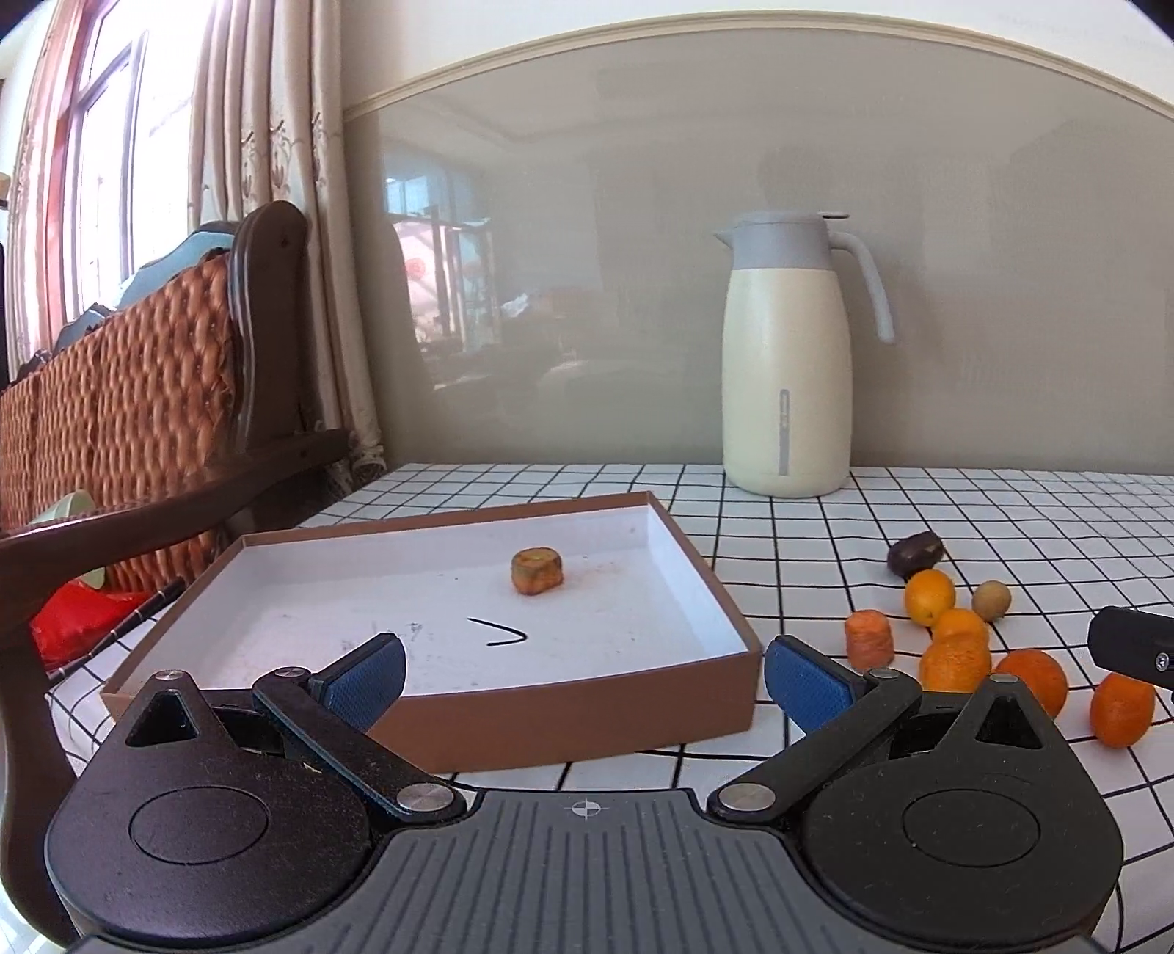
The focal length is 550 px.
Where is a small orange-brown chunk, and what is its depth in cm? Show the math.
Location: (536, 571)
Endpoints: (511, 574), (561, 567)
Apparent size = √((561 − 511)² + (574 − 567)²) = 50 px
True size ≈ 3.3 cm
Depth = focal length × true size ÷ apparent size = 550 × 3.3 ÷ 50 = 36.3 cm
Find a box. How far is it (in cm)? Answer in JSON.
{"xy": [548, 690], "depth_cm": 20.3}
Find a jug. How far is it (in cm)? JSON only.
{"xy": [784, 336], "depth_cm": 44.1}
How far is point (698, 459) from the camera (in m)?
0.64
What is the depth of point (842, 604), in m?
0.31
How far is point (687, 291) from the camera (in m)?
0.58
